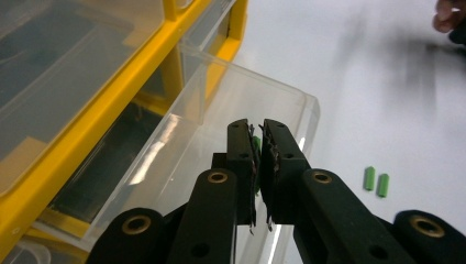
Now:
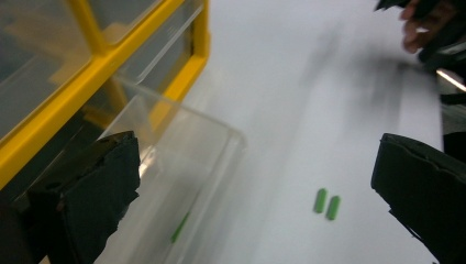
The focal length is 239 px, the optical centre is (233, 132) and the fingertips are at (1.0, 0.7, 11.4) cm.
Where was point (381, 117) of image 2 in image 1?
[418, 97]
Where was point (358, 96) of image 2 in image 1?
[393, 77]
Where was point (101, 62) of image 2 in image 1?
[172, 26]
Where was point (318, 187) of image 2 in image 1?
[365, 165]
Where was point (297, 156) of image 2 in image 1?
[340, 136]
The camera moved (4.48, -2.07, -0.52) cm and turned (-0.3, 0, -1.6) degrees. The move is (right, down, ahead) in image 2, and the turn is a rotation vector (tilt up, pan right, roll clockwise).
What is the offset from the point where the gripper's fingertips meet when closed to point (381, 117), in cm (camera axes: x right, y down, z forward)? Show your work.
Match in image 1: (418, 97)
Lens distortion: small
Without the rotation = (418, 97) rotated by (0.3, 0, 1.6) degrees = (419, 101)
Shift in x = 419 - 381 = 38 px
Pixels from centre = 419 - 233 = 186 px
Depth = (focal length × move right - pixels from centre × move ahead) / shift = (239 × 4.48 - 186 × (-0.52)) / 38 = (1070.72 - (-96.72)) / 38 = 1167.44 / 38 = 30.7 cm
Right of the camera ≈ 19.2 cm
Down from the camera ≈ -2.0 cm
From the fingertips = (right, down, depth) - fingertips = (19.2, -2.0, 30.7) - (1.0, 0.7, 11.4) = (18.2, -2.7, 19.3) cm
Would the fingertips close on that exact spot? no
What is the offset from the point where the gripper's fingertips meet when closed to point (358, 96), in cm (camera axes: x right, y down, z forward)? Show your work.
Match in image 1: (393, 77)
Lens distortion: small
Without the rotation = (393, 77) rotated by (0.3, 0, 1.6) degrees = (395, 80)
Shift in x = 395 - 358 = 37 px
Pixels from centre = 395 - 233 = 162 px
Depth = (focal length × move right - pixels from centre × move ahead) / shift = (239 × 4.48 - 162 × (-0.52)) / 37 = (1070.72 - (-84.24)) / 37 = 1154.96 / 37 = 31.2 cm
Right of the camera ≈ 16.6 cm
Down from the camera ≈ -4.7 cm
From the fingertips = (right, down, depth) - fingertips = (16.6, -4.7, 31.2) - (1.0, 0.7, 11.4) = (15.6, -5.4, 19.8) cm
Would the fingertips close on that exact spot? no
